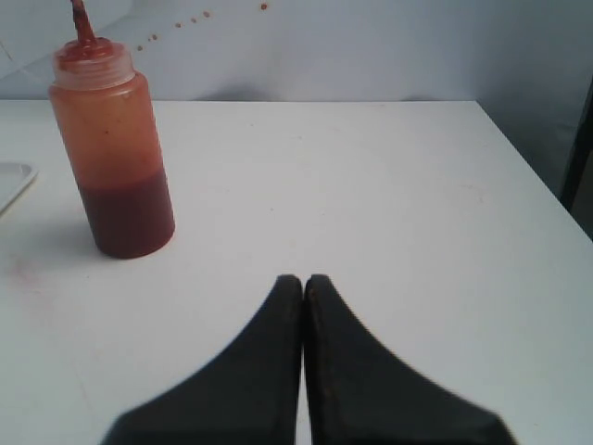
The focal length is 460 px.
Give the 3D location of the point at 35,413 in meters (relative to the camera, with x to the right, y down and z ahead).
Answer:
(-0.158, 0.128, 0.280)

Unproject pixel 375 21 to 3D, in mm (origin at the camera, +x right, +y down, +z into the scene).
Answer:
(115, -261, 662)

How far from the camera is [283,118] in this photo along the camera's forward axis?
0.677 m

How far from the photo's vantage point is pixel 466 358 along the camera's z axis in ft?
1.026

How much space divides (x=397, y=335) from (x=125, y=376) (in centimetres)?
18.8

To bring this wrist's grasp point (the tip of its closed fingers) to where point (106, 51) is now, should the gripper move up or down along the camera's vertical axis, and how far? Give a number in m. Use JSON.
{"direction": "up", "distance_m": 0.145}

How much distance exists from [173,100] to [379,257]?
0.477 metres

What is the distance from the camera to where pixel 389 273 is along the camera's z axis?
1.262 ft

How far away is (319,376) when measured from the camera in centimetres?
7.6

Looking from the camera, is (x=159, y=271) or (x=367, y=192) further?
(x=367, y=192)

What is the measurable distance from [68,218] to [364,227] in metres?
0.293

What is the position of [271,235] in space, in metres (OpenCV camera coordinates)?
(-0.024, 0.031, 0.430)

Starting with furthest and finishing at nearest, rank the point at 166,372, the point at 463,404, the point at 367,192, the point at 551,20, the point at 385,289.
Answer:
the point at 551,20, the point at 367,192, the point at 385,289, the point at 166,372, the point at 463,404

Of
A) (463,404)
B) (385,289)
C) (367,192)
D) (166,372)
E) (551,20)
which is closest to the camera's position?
(463,404)

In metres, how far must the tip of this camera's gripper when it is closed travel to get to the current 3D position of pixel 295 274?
0.264

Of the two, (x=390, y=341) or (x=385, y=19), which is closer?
(x=390, y=341)

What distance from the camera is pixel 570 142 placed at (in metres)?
0.749

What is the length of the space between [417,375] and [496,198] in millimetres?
458

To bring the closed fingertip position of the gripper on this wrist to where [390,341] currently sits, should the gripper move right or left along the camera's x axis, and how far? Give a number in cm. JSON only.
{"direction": "right", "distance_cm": 6.5}

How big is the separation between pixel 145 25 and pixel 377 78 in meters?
0.351

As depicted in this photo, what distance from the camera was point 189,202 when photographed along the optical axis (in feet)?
1.576

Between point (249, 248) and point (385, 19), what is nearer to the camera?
point (249, 248)

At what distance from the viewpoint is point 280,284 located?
0.108m

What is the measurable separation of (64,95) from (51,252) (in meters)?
0.152

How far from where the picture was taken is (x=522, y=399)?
28.7 cm

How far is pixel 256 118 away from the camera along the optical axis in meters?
0.677

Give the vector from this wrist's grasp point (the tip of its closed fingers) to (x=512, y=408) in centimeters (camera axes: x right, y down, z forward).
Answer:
(13.1, 9.1, 16.1)
